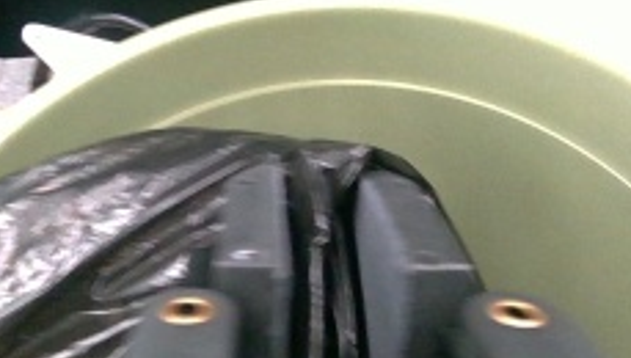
Estimate the true distance between point 257,67 and point 439,89. Give it in cm.
6.0

Check which of point 439,89 and point 433,249 is farther from the camera.
point 439,89

For point 257,67 and point 618,177, how much farther from the camera is the first, in cm?
2.6

distance from camera to point 497,334, in cm?
7.0

Pick the farther one: point 337,119 or point 433,353.
point 337,119

what is distance between point 618,177 and point 433,353
Give it in cm.
11.7

